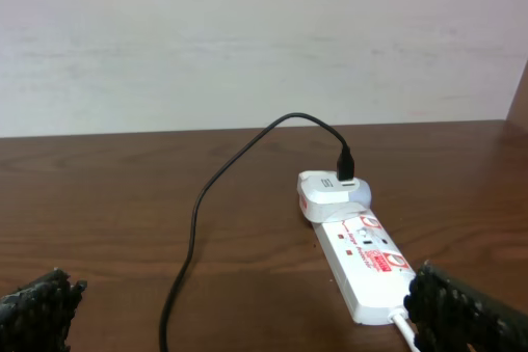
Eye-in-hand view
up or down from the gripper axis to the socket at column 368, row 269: Down.
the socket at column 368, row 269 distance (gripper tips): 22.8 cm.
